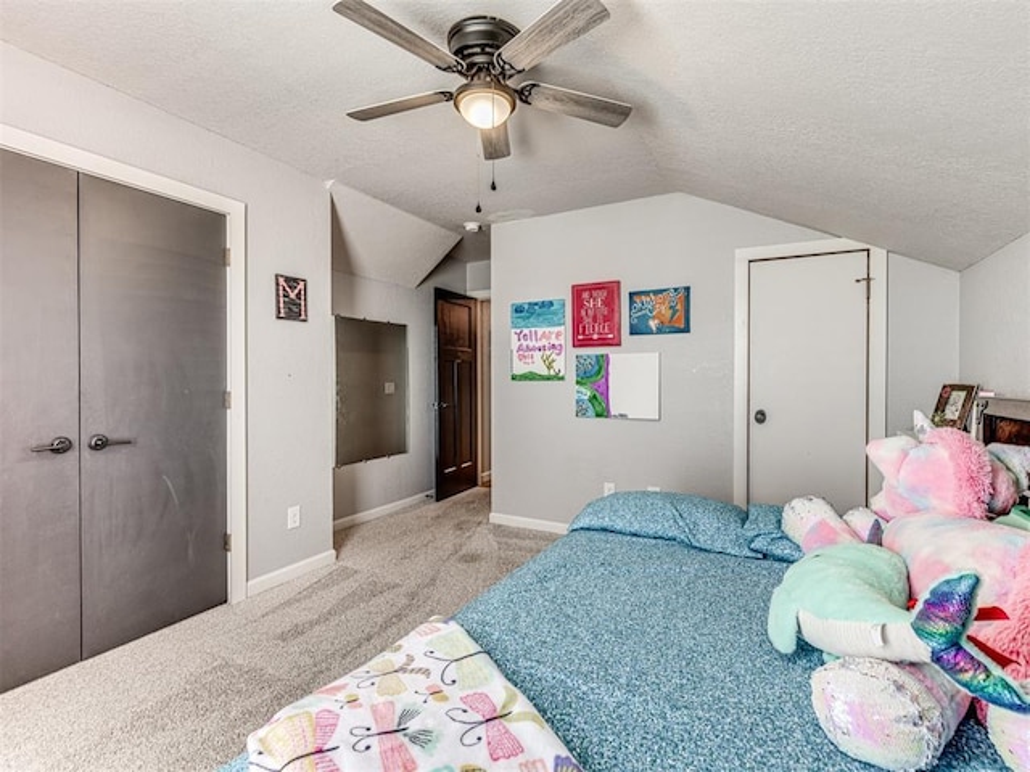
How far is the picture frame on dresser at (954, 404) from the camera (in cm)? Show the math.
Edge pixels: (960, 383), (948, 427)
Actual size: about 21.8 cm
Size in pixels = sqrt((960 - 948)^2 + (427 - 383)^2) = 46 px
Focal length: about 490 px
Depth = focal length * actual size / size in pixels = 490 * 21.8 / 46 = 232.2 cm
